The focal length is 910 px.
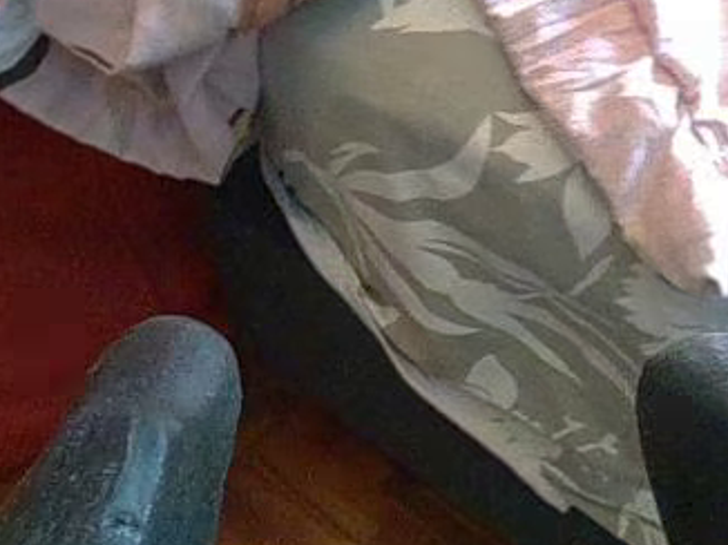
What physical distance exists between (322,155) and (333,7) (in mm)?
85

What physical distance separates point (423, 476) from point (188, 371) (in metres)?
0.676

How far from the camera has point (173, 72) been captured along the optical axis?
491 millimetres

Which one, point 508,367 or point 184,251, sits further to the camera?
point 184,251

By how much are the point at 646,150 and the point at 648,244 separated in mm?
41

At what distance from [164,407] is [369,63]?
1.316ft

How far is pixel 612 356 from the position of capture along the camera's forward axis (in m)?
0.454

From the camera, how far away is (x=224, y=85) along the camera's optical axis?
20.37 inches

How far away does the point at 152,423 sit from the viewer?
74mm

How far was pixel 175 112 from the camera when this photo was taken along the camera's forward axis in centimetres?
53.0

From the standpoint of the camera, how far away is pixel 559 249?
1.423 ft

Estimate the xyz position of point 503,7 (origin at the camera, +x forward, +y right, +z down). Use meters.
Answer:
(0.425, 0.066, -0.123)

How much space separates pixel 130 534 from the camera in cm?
6.2

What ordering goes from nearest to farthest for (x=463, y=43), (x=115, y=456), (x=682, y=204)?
(x=115, y=456) < (x=682, y=204) < (x=463, y=43)

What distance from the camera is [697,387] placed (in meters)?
0.090

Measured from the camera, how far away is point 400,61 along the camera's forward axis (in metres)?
0.453

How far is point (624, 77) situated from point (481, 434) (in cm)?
26.5

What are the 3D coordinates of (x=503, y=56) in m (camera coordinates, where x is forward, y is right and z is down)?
(0.429, 0.066, -0.101)

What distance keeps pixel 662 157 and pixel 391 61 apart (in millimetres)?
145

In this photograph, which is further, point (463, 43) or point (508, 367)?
point (508, 367)

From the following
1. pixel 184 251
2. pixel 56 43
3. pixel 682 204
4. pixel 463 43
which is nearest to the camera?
pixel 682 204

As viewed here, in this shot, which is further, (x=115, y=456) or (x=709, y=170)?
(x=709, y=170)

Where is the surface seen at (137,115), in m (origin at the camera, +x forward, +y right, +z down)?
(0.538, -0.133, -0.092)
